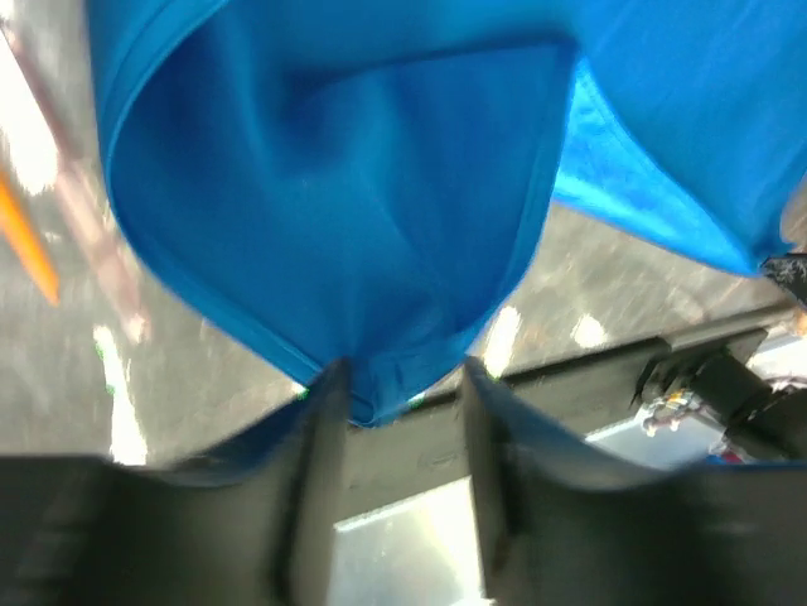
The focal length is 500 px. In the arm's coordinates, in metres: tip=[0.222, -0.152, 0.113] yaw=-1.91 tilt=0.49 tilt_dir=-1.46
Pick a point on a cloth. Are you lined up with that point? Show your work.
Cloth: pixel (329, 171)
Where the gripper would land: (403, 365)
Offset right in the picture: about 0.007 m, after correcting for the viewing angle (in raw pixels, the point is left of the landing spot)
Offset up in the picture: about 0.027 m
Picture right, in the arm's axes = (cos(yaw), sin(yaw)) = (cos(-1.91), sin(-1.91)) = (-0.333, -0.943)
Picture up, in the arm's axes = (-sin(yaw), cos(yaw)) = (0.943, -0.333)
Move = offset right * picture right + offset up * picture up = 0.007 * (-0.333, -0.943) + 0.027 * (0.943, -0.333) = (0.023, -0.016) m
Target = tip + move = (0.222, -0.152) + (0.023, -0.016) = (0.245, -0.168) m
Distance to move = sqrt(0.023^2 + (-0.016)^2) = 0.028 m
Lined up (within 0.02 m)? 0.028 >= 0.02, so no
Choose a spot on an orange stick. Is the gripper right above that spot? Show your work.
Orange stick: pixel (18, 230)
Where the gripper would land: (403, 365)
Offset right in the picture: about -0.104 m
Offset up in the picture: about 0.021 m
Picture right, in the arm's axes = (cos(yaw), sin(yaw)) = (cos(-1.91), sin(-1.91)) = (-0.333, -0.943)
Picture up, in the arm's axes = (-sin(yaw), cos(yaw)) = (0.943, -0.333)
Move = offset right * picture right + offset up * picture up = -0.104 * (-0.333, -0.943) + 0.021 * (0.943, -0.333) = (0.054, 0.091) m
Target = tip + move = (0.222, -0.152) + (0.054, 0.091) = (0.276, -0.061) m
Distance to move = sqrt(0.054^2 + 0.091^2) = 0.106 m
Lined up (within 0.02 m)? 0.106 >= 0.02, so no
